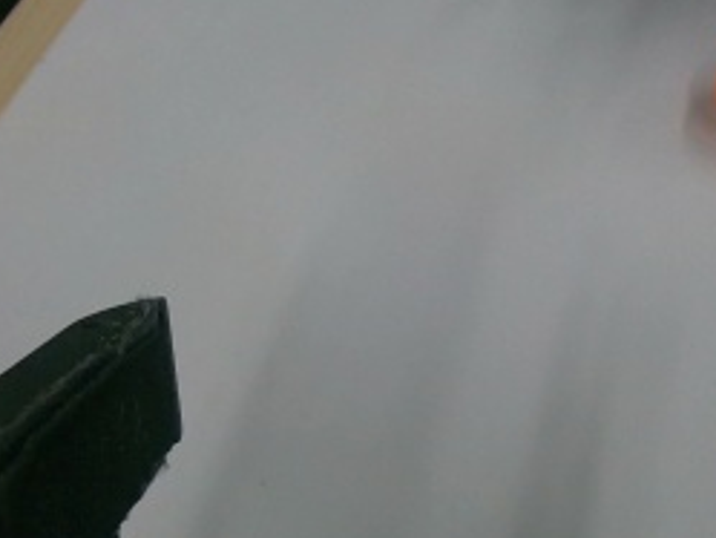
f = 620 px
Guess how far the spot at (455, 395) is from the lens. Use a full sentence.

The camera is separated from the spot at (455, 395) by 21.4 centimetres.

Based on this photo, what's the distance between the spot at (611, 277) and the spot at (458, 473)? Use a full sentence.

Measured in 3D, the distance from the spot at (611, 277) to the spot at (458, 473) is 8.8 centimetres.

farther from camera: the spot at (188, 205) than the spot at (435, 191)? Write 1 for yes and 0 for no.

1

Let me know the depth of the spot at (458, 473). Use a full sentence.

The spot at (458, 473) lies at roughly 20.1 centimetres from the camera.

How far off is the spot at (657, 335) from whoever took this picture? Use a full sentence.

The picture puts the spot at (657, 335) at a depth of 20.1 centimetres.

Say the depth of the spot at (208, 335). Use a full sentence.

The distance from the camera to the spot at (208, 335) is 26.0 centimetres.

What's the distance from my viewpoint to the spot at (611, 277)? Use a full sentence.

From the lens, the spot at (611, 277) is about 21.7 centimetres away.

